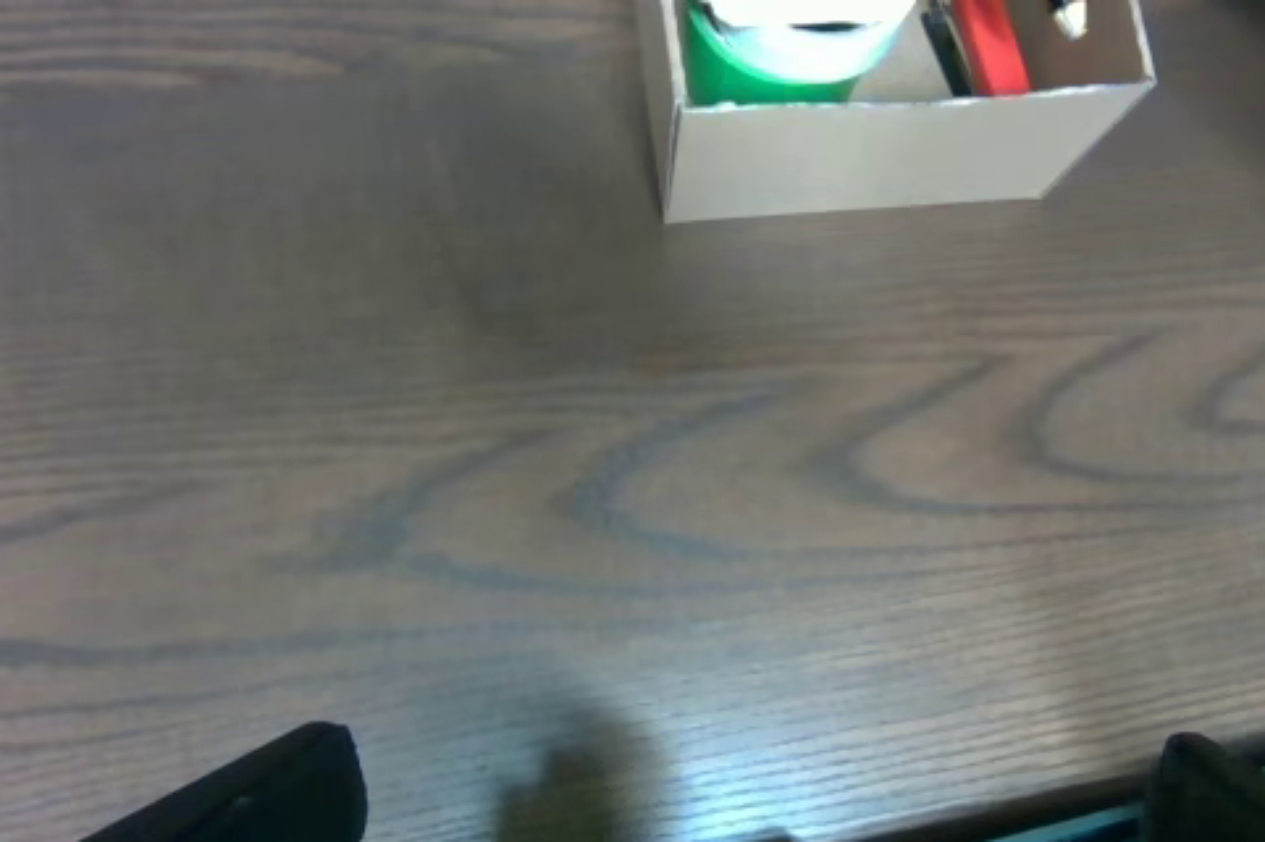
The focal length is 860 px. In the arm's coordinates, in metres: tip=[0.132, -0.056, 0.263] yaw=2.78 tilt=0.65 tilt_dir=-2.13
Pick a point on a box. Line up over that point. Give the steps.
Box: pixel (751, 158)
Spot straight below the gripper: (647, 667)
Offset right in the picture ≈ 0.032 m
Offset up in the picture ≈ 0.203 m
Picture right, in the arm's axes = (cos(yaw), sin(yaw)) = (cos(2.78), sin(2.78)) = (-0.935, 0.354)
Picture up, in the arm's axes = (-sin(yaw), cos(yaw)) = (-0.354, -0.935)
Move = offset right × picture right + offset up × picture up = 0.032 × (-0.935, 0.354) + 0.203 × (-0.354, -0.935) = (-0.102, -0.178) m
Target = tip + move = (0.132, -0.056) + (-0.102, -0.178) = (0.030, -0.234) m
Distance to move = √((-0.102)² + (-0.178)²) = 0.205 m
Lined up already (within 0.02 m)? 0.205 ≥ 0.02, so no
